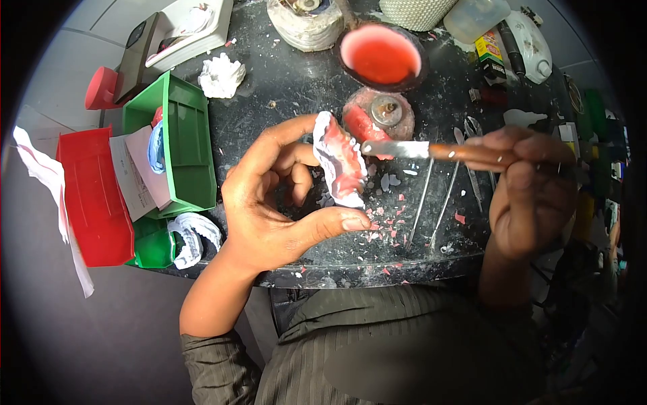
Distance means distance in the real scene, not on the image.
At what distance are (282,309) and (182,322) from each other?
21.6cm

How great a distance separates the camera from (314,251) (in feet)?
0.867

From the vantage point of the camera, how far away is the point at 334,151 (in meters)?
0.152

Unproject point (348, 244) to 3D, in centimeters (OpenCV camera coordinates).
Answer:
(3.6, 3.9, 25.9)

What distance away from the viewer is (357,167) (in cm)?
16.2

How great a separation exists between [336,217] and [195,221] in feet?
0.693

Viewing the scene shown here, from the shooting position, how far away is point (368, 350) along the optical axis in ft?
0.717

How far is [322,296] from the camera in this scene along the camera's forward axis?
329mm

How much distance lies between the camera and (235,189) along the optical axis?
5.26 inches

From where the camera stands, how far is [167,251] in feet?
0.850

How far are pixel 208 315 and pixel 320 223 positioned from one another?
0.212m

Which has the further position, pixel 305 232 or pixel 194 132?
pixel 194 132

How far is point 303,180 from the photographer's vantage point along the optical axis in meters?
0.188

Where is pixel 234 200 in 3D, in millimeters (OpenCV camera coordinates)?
(-59, -9, 135)

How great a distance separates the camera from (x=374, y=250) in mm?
258

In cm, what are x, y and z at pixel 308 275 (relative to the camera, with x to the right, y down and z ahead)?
(-1.6, 8.5, 27.4)

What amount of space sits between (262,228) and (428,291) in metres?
0.283

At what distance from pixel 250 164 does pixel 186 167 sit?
0.133 meters

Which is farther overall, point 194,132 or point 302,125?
point 194,132

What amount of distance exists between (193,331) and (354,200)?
306mm
